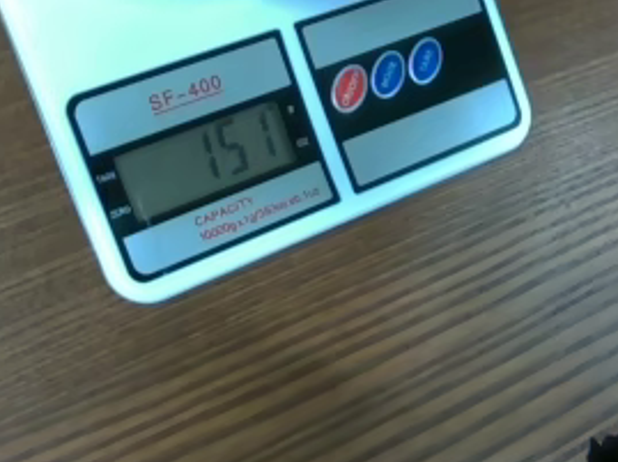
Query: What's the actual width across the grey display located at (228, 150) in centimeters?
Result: Around 2.0 centimeters
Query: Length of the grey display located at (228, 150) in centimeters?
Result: Around 5.0 centimeters
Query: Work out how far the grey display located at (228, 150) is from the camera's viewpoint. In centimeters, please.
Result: Around 21.9 centimeters
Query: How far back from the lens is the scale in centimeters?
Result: Around 22.3 centimeters
